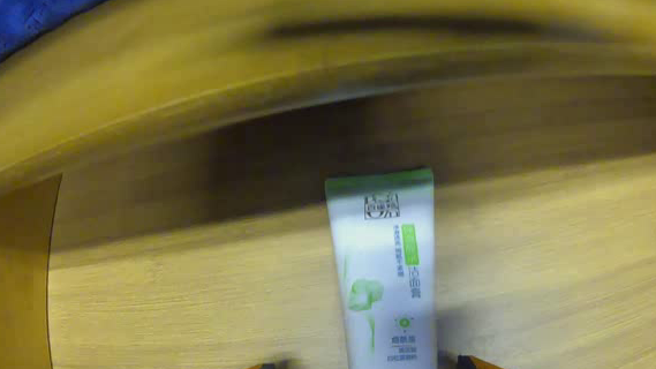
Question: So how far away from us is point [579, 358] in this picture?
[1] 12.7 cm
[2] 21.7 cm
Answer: [1] 12.7 cm

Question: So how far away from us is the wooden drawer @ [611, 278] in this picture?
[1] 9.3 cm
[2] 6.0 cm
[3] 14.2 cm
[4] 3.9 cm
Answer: [3] 14.2 cm

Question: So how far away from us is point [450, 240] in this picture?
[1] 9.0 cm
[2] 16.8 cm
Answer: [2] 16.8 cm

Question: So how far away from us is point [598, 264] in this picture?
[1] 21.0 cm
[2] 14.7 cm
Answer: [2] 14.7 cm

